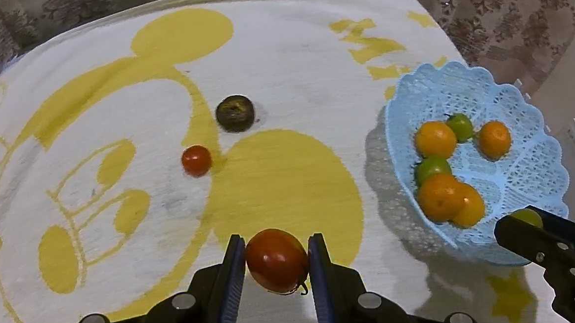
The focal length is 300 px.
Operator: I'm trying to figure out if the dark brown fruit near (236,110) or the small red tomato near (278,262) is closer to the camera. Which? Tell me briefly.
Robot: Closer: the small red tomato
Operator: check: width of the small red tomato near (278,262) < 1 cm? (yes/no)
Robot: No.
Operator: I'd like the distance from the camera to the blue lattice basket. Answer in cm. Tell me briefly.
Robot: Roughly 24.0 cm.
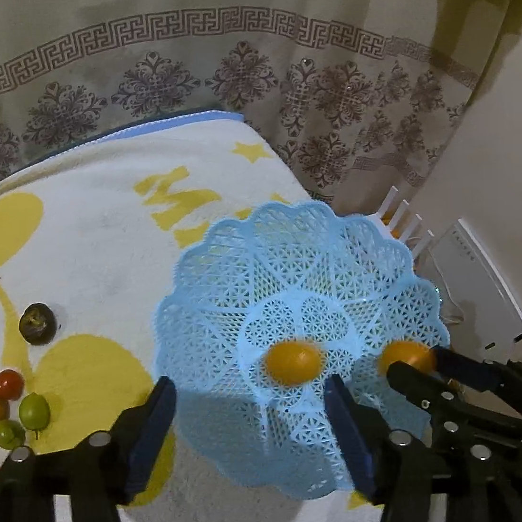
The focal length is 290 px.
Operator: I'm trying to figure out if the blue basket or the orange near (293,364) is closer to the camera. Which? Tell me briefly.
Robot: Closer: the orange
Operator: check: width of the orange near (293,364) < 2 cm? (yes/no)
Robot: No.
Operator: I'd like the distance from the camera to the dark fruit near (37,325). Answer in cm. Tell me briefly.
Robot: Roughly 20.9 cm.
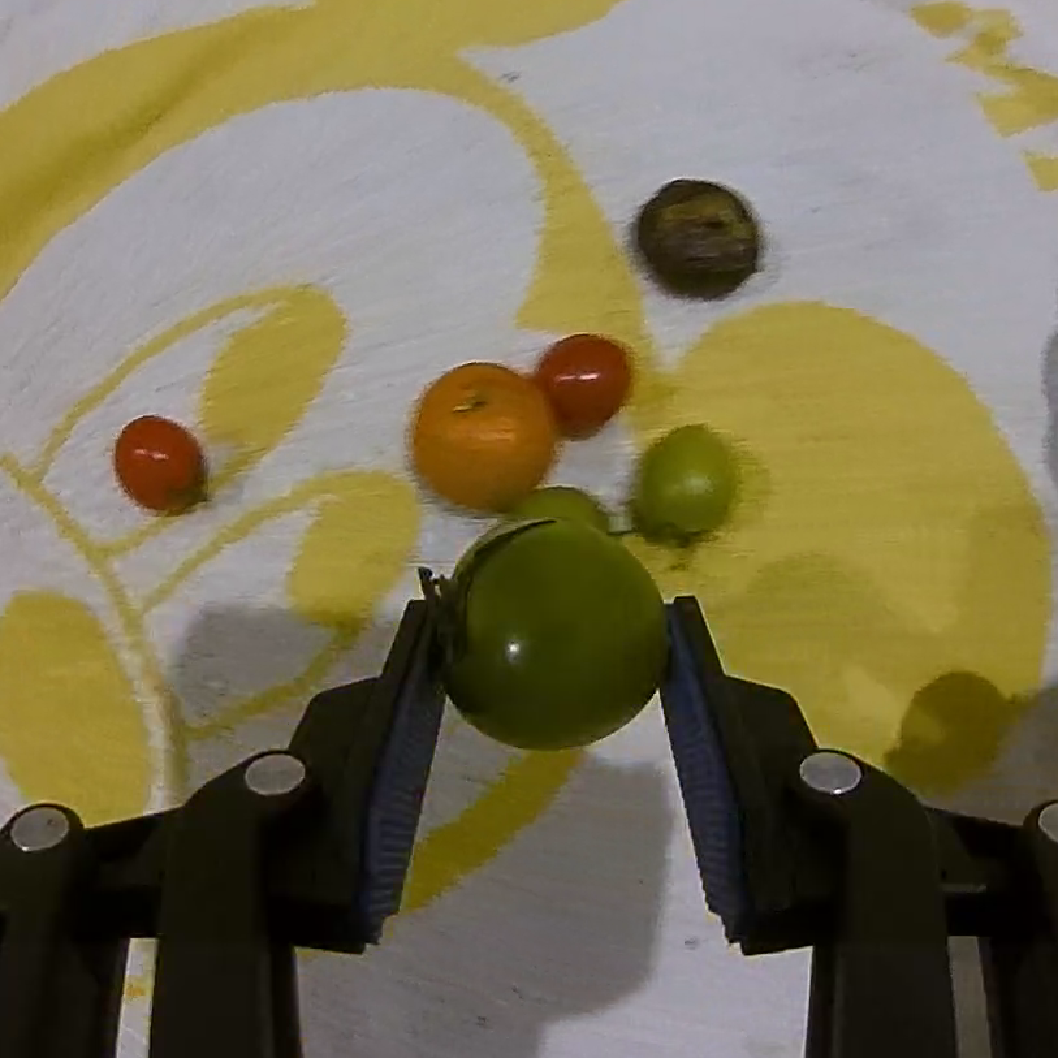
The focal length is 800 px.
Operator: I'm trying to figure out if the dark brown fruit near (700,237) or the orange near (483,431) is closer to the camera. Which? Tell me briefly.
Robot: Closer: the orange
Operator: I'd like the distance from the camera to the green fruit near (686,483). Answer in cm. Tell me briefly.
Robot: Roughly 20.6 cm.
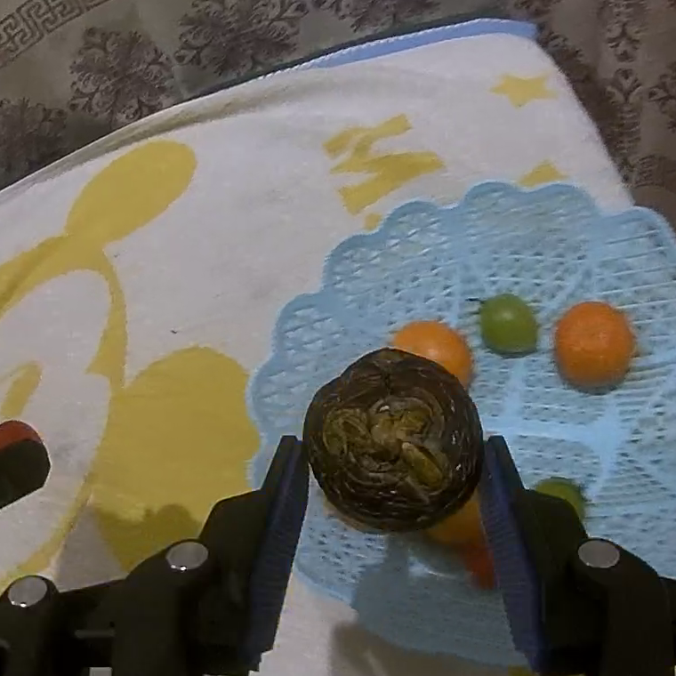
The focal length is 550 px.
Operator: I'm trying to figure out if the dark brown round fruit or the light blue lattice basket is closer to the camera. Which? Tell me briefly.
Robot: Closer: the dark brown round fruit
